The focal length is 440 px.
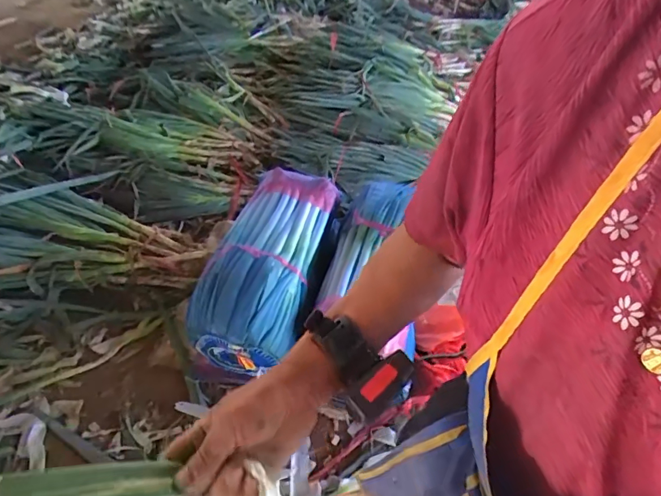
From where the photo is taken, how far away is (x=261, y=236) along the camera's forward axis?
1.178 metres

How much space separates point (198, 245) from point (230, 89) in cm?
108.0

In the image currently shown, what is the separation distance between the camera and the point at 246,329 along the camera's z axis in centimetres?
102.1

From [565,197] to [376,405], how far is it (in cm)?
23.5

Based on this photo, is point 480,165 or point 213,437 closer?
point 480,165

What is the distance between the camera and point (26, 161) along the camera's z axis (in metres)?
1.844

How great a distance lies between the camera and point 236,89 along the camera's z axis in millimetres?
2315

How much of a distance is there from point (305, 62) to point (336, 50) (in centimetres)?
18.9

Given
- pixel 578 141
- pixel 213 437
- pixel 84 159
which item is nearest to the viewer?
pixel 578 141

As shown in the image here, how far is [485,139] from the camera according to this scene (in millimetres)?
245

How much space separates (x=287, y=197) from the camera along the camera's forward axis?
4.375ft

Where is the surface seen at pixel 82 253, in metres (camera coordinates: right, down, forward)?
(-0.822, 0.018, 1.446)

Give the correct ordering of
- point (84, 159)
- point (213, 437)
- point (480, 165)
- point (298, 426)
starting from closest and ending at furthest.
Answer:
point (480, 165)
point (213, 437)
point (298, 426)
point (84, 159)

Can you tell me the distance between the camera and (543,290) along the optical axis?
236 mm

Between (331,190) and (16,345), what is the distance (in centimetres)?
108.8

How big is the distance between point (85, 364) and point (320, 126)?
1.340m

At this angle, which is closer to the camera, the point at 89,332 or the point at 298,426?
the point at 298,426

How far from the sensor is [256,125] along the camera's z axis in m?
2.118

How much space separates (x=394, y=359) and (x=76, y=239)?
56.04 inches

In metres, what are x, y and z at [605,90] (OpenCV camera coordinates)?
(0.118, -0.067, 0.186)

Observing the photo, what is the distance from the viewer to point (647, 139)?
177mm

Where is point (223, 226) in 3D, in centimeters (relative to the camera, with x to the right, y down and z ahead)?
(-42.0, -8.6, 171.5)

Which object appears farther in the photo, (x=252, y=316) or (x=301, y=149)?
(x=301, y=149)
